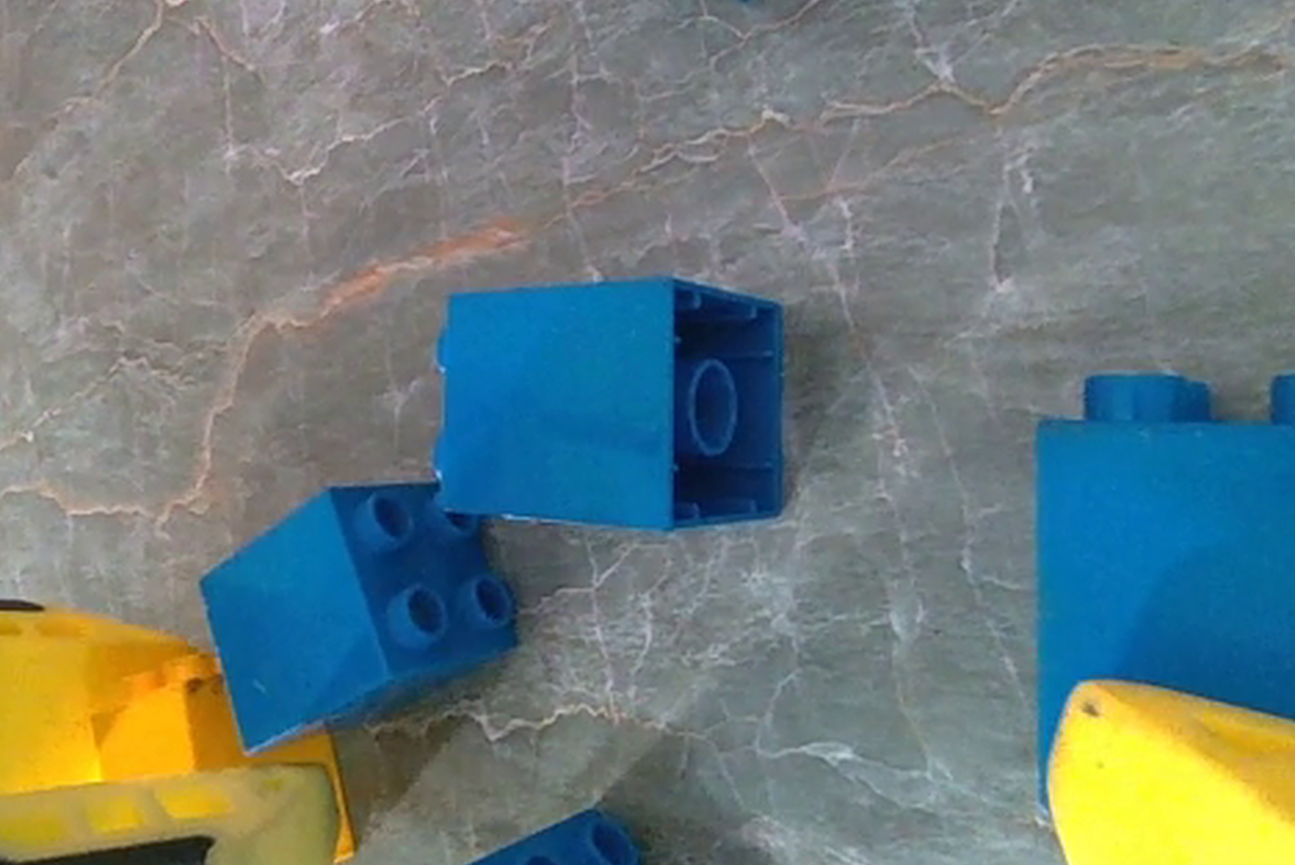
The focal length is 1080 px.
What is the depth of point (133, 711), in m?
0.22
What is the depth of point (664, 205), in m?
0.17
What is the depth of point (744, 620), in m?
0.16
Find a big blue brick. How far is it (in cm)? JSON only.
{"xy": [365, 598], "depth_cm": 16.5}
